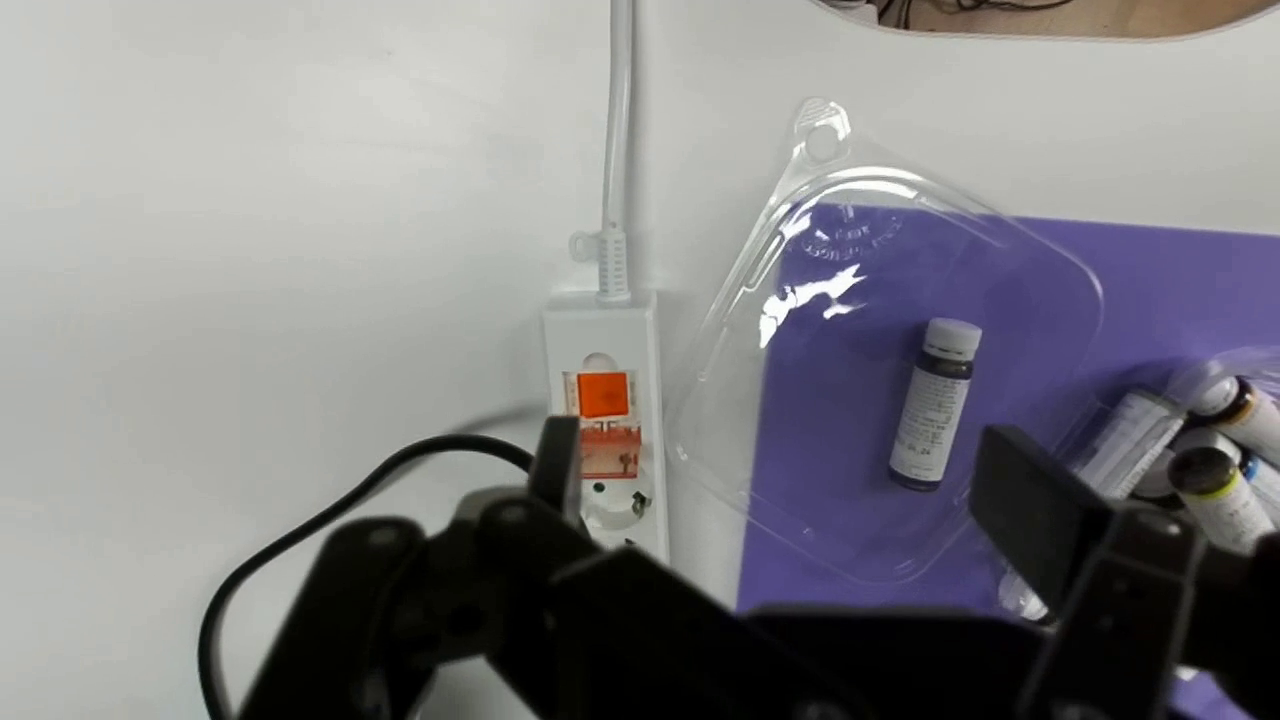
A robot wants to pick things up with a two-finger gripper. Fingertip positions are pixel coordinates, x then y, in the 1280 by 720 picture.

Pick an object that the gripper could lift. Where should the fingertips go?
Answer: [[879, 393], [973, 408]]

